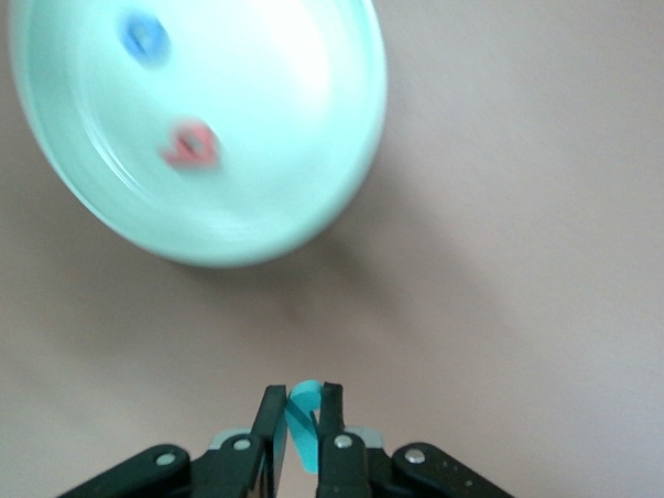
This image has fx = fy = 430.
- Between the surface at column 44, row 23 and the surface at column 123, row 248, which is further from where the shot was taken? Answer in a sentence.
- Between the surface at column 123, row 248 and the surface at column 44, row 23, the greater distance from the camera belongs to the surface at column 123, row 248.
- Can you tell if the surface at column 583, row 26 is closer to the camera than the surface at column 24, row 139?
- Yes.
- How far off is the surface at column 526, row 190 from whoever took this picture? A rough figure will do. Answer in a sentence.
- Looking through the camera, the surface at column 526, row 190 is about 25cm away.
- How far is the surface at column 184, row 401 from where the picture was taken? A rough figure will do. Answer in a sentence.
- The distance from the camera to the surface at column 184, row 401 comes out to 31cm.
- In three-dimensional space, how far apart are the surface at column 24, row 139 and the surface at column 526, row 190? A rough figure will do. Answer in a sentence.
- The straight-line distance between the surface at column 24, row 139 and the surface at column 526, row 190 is 31cm.
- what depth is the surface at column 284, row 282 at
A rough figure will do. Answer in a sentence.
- The camera depth at the surface at column 284, row 282 is 28cm.
